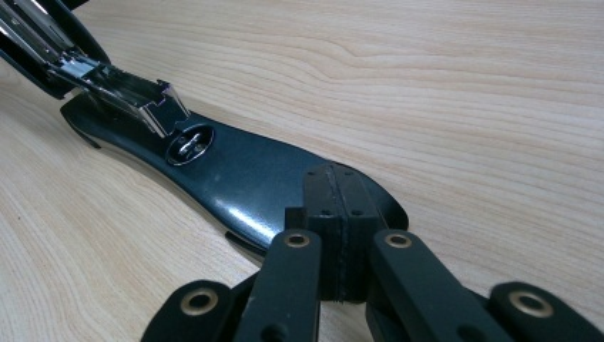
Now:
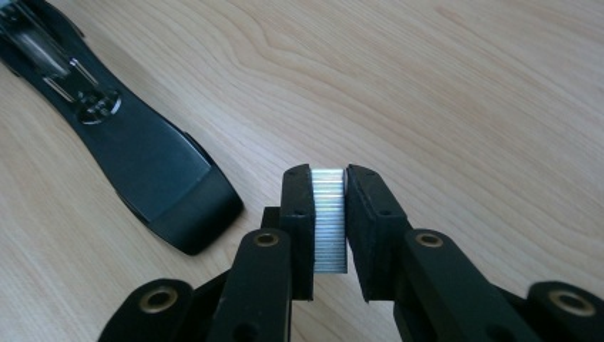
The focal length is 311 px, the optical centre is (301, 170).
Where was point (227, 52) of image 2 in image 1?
[311, 73]
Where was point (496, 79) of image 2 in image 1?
out of view
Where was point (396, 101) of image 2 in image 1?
[541, 62]
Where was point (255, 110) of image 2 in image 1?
[367, 113]
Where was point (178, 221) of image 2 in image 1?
hidden
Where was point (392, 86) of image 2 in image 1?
[524, 51]
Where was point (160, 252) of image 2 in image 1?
hidden
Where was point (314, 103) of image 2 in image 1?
[436, 89]
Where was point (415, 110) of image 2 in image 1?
[574, 63]
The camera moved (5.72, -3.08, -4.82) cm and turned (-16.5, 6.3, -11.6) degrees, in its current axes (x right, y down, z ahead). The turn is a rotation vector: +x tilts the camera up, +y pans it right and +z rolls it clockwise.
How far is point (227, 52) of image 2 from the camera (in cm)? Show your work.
In image 1: (311, 73)
Lens distortion: small
With the camera's turn undone = (311, 73) rotated by (16.5, -6.3, 11.6) degrees = (308, -36)
Shift in y = -36 - 52 = -88 px
Pixels from centre = -36 - 170 = -206 px
Depth = (focal length * move down - pixels from centre * move ahead) / shift = (311 * (-3.08) - (-206) * (-4.82)) / (-88) = (-957.88 - 992.92) / (-88) = -1950.8 / (-88) = 22.2 cm
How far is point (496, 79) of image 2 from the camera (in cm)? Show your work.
In image 1: out of view, so can't triangulate
Depth by eye: about 20.3 cm
